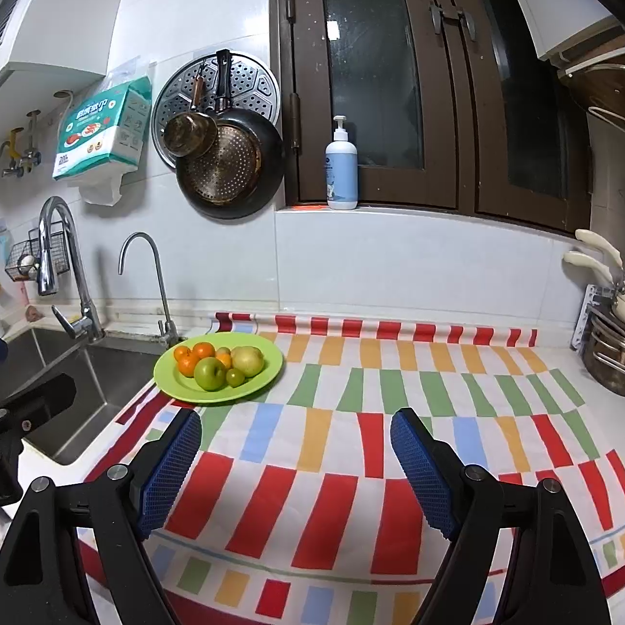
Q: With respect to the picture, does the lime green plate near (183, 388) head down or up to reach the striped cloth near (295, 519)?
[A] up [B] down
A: [B] down
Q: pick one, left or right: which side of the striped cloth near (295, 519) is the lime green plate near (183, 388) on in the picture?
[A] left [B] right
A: [A] left
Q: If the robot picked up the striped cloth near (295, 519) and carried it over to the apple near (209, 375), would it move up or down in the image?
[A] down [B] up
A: [B] up
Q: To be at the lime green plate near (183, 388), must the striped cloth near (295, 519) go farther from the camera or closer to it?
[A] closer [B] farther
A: [B] farther
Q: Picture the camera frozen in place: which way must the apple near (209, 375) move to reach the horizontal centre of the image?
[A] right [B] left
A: [A] right
